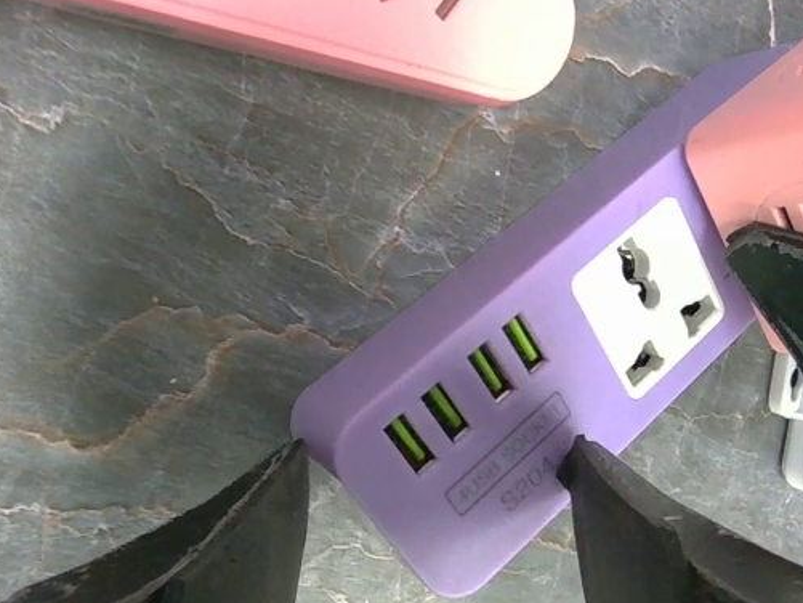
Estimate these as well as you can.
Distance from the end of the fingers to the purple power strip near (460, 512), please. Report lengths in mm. 14
